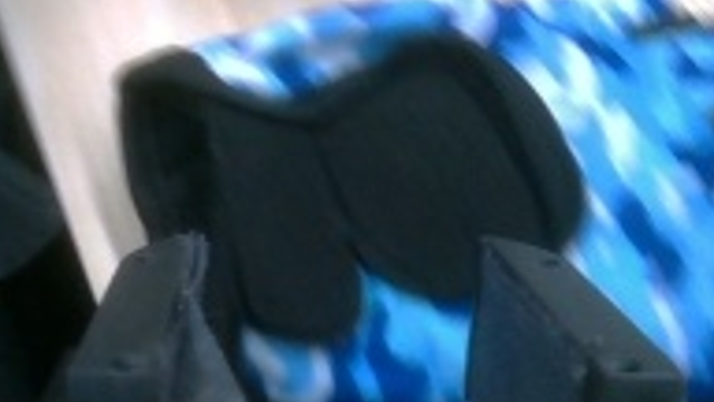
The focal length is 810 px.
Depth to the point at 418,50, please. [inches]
5.9
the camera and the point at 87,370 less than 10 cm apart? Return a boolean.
true
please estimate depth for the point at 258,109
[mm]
139
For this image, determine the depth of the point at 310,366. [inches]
4.6
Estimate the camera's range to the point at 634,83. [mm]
151
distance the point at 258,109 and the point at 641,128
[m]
0.065
